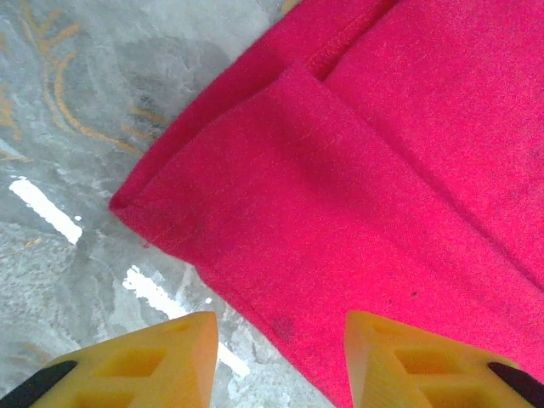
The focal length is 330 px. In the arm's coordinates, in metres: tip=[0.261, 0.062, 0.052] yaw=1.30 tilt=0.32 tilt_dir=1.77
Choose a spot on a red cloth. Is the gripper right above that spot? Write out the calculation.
Red cloth: at (355, 169)
Going straight down, the gripper lands at: (253, 269)
Error right in the picture ≈ 0.038 m
Error up in the picture ≈ 0.038 m
Picture right, in the arm's axes = (cos(yaw), sin(yaw)) = (cos(1.30), sin(1.30)) = (0.267, 0.964)
Picture up, in the arm's axes = (-sin(yaw), cos(yaw)) = (-0.964, 0.267)
Move = error right * picture right + error up * picture up = 0.038 * (0.267, 0.964) + 0.038 * (-0.964, 0.267) = (-0.026, 0.047) m
New position = tip + move = (0.261, 0.062) + (-0.026, 0.047) = (0.235, 0.109) m
Length of the move = sqrt((-0.026)^2 + 0.047^2) = 0.054 m
Lined up (within 0.02 m)? 0.054 >= 0.02, so no
